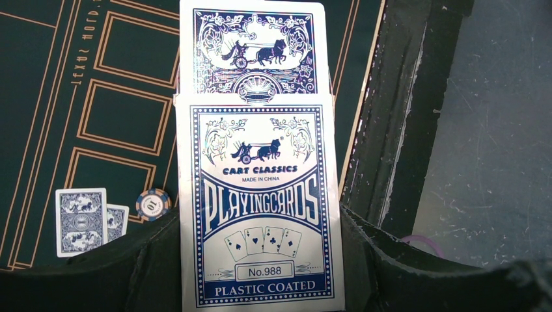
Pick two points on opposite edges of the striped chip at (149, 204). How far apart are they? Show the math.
True size ≈ 4.3 cm
Opposite edges: (138, 211), (168, 195)
Size in the image = √((168 - 138)² + (211 - 195)²) = 34 px
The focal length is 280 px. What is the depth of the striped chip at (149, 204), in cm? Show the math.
Depth = focal length · true size / size in the image = 280 · 4.3 / 34 = 35.4 cm
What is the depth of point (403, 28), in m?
0.39
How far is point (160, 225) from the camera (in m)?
0.10
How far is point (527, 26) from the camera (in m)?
0.41
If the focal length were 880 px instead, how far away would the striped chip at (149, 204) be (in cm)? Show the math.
Depth = focal length · true size / size in the image = 880 · 4.3 / 34 = 111.3 cm
